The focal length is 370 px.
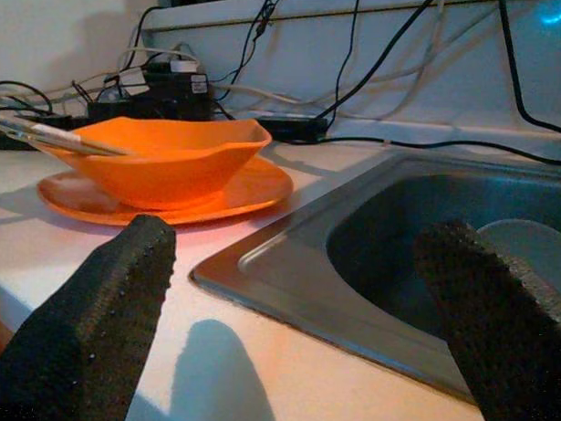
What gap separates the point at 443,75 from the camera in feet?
1.694

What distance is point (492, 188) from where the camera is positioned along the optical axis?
0.438 meters

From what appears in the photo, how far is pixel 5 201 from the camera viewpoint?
13.94 inches

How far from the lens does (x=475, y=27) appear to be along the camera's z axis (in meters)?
0.473

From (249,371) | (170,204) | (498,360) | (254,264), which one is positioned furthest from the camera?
(170,204)

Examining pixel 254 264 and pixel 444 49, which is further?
pixel 444 49

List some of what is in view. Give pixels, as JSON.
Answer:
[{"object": "bowl", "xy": [159, 158]}, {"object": "sink", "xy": [394, 241]}]

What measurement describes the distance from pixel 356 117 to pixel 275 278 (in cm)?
45.7

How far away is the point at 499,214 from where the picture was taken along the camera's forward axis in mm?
438

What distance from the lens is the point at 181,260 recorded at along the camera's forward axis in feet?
0.800

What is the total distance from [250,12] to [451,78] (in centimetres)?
35.6

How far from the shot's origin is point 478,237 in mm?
83

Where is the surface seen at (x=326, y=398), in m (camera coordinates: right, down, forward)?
(0.018, 0.073, 0.143)

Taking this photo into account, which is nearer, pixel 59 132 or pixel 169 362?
pixel 169 362

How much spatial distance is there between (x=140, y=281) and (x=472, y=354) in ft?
0.237

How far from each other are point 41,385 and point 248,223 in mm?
244

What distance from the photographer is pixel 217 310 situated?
0.634ft

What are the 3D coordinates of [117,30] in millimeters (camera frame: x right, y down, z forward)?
(-353, -389, 784)
